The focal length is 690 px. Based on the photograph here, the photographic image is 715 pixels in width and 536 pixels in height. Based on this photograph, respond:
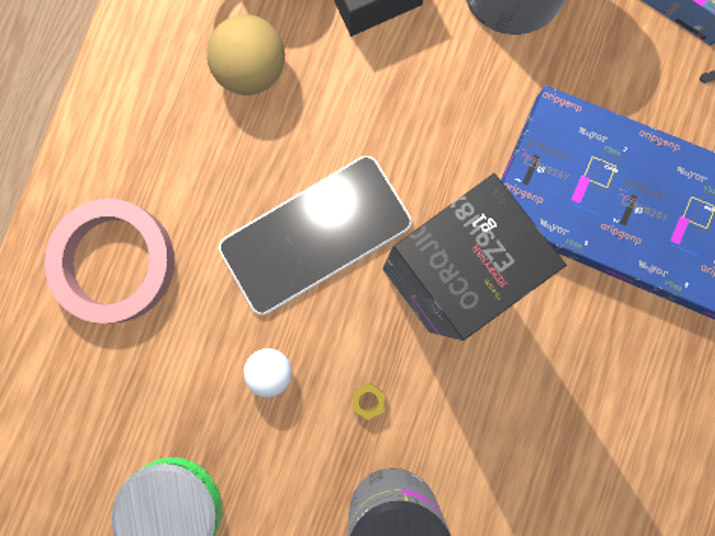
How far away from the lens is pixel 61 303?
57.1cm

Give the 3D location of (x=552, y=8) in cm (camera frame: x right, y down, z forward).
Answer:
(15.9, -21.2, 56.3)

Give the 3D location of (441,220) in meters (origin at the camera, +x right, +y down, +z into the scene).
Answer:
(0.048, -0.028, 0.399)

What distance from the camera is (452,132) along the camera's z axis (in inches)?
23.77

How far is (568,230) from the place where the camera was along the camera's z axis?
56.6cm

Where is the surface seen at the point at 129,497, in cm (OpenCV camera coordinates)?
(-18.3, 18.4, 54.9)

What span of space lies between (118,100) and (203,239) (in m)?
0.151

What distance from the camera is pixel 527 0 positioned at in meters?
0.539

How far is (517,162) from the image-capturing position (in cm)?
57.0

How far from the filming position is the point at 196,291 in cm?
59.5

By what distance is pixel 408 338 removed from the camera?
1.941 ft

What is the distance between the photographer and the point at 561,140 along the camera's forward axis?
1.873ft

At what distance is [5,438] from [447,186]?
0.443 m

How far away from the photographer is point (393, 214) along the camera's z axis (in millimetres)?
591

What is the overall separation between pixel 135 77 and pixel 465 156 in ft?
1.004
